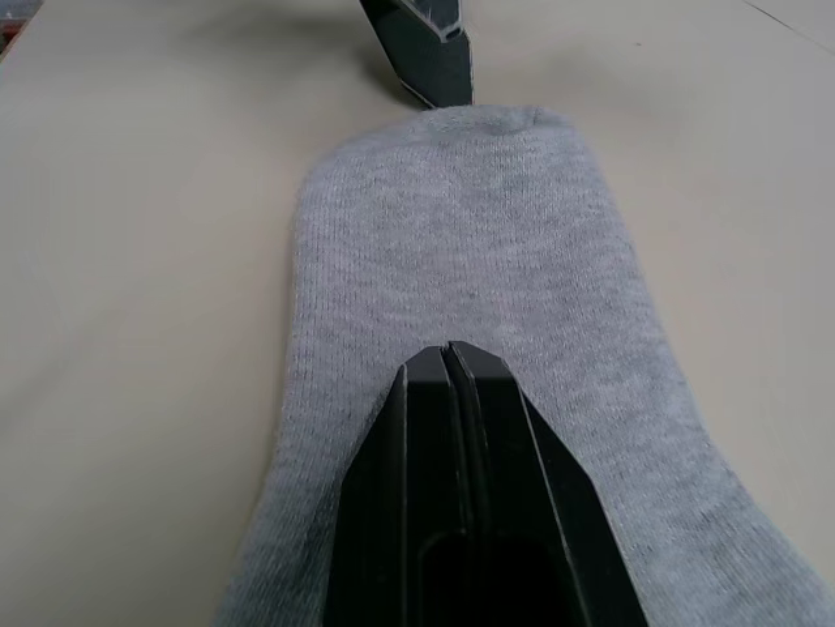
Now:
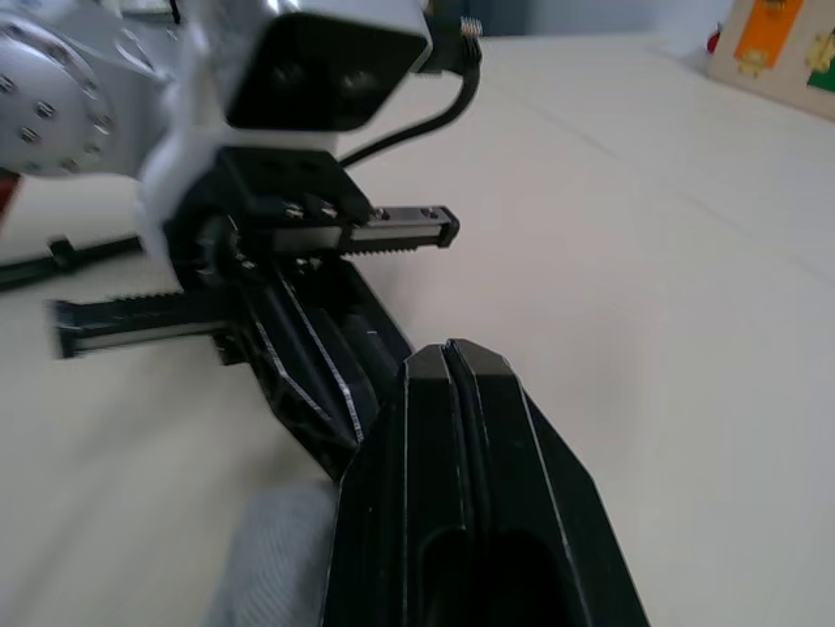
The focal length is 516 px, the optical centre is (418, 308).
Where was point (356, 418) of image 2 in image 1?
moved
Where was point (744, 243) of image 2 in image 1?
out of view
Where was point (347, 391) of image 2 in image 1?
moved
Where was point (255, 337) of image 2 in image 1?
moved
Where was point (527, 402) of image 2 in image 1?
on the gripper
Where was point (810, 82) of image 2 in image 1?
out of view
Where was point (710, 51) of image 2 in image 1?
out of view
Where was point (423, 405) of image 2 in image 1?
on the gripper
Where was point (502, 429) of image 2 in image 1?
on the gripper
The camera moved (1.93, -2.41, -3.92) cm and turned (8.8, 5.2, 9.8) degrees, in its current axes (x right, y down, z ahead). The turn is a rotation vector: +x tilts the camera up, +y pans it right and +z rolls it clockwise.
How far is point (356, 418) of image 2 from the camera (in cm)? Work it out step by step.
Same point in image 1: it moved, so can't triangulate
Estimated depth ≈ 9.2 cm
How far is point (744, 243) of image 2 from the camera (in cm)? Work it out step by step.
Same point in image 1: out of view, so can't triangulate
Estimated depth ≈ 26.3 cm
